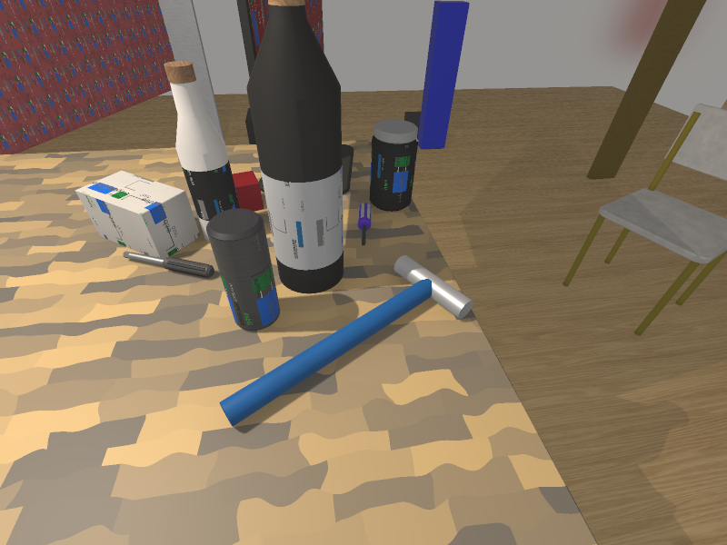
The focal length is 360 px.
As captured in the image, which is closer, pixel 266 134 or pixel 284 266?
pixel 266 134

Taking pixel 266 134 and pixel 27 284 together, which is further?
pixel 27 284

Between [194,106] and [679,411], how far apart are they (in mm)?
1844

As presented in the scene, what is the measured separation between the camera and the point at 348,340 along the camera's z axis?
37.8cm

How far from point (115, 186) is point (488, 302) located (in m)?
1.633

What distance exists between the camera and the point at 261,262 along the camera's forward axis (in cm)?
35.8

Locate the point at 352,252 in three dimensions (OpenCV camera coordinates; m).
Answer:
(-0.017, -0.030, 0.529)

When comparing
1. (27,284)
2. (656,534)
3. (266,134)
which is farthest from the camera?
(656,534)

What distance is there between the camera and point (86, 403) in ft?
1.121

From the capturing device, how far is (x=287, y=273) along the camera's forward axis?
0.448m

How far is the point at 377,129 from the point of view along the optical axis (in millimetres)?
543

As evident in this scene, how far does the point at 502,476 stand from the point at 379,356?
15.6 centimetres

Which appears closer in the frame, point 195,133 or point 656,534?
point 195,133

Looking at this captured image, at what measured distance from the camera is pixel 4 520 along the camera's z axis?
0.886ft

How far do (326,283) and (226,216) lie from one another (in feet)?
0.512

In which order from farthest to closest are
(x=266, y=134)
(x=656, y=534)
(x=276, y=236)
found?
(x=656, y=534), (x=276, y=236), (x=266, y=134)

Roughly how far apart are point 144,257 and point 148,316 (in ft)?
0.342

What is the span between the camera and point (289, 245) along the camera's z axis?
0.414m

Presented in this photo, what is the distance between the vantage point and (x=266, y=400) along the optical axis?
1.089 ft

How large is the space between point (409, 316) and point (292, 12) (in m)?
0.322

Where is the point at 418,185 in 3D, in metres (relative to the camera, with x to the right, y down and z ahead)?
(0.414, -0.654, 2.709)

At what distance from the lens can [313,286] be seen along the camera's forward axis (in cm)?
45.3

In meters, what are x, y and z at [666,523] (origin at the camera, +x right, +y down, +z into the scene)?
(0.922, 0.764, 1.093)
